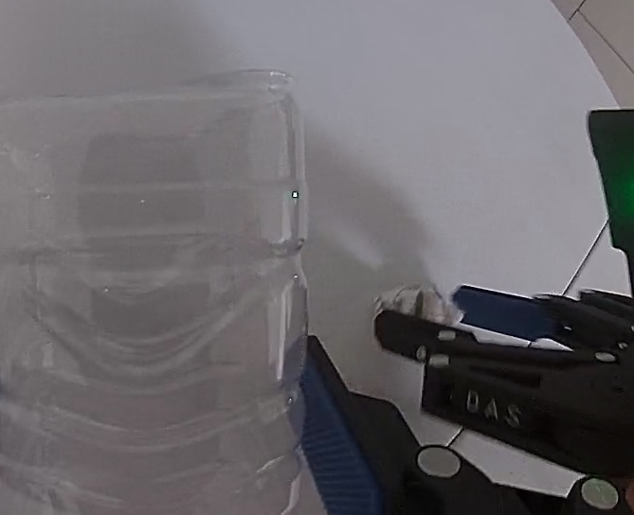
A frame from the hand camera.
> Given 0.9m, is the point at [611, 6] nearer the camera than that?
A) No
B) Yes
A)
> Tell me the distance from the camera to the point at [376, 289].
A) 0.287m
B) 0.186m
A)
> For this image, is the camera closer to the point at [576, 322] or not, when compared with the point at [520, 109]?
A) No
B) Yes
B)
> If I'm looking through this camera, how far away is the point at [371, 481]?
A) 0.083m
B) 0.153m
A)
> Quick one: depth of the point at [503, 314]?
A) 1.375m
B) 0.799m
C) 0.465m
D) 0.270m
D)
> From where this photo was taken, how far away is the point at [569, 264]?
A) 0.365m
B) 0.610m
A)
